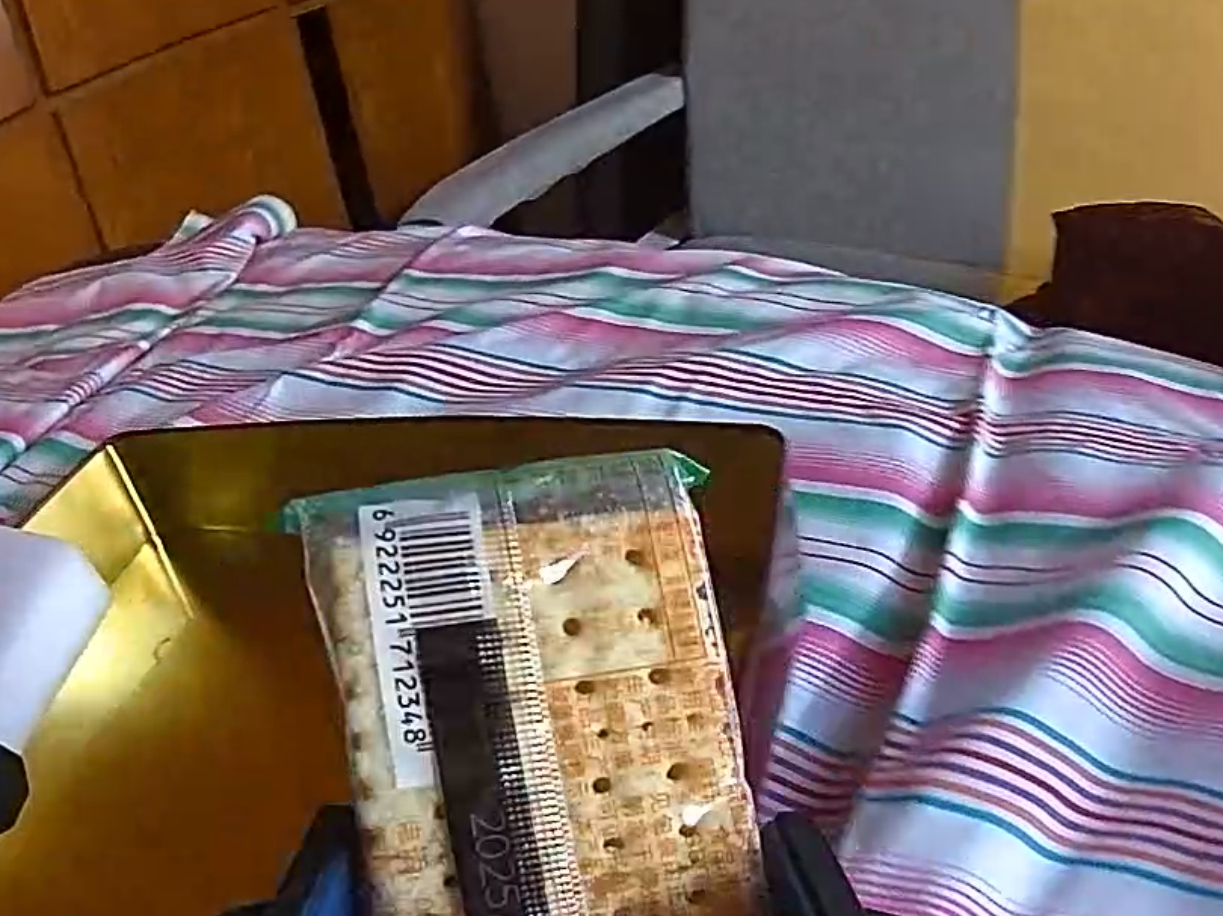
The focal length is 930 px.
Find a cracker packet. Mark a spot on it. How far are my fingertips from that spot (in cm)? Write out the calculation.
Where the fingertips would meet: pixel (571, 838), depth ≈ 12.9 cm
Cracker packet: pixel (520, 628), depth ≈ 11.1 cm
Forward = object depth − fingertip depth = 11.1 − 12.9 = -1.8 cm
Right of the fingertips ≈ -0.6 cm
Down from the fingertips ≈ -3.1 cm
Distance = √(forward² + right² + down²) = √((-1.8)² + (-0.6)² + (-3.1)²) = 3.6 cm
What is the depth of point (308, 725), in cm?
27.8
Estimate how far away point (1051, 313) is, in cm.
53.7
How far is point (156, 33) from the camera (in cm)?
86.3
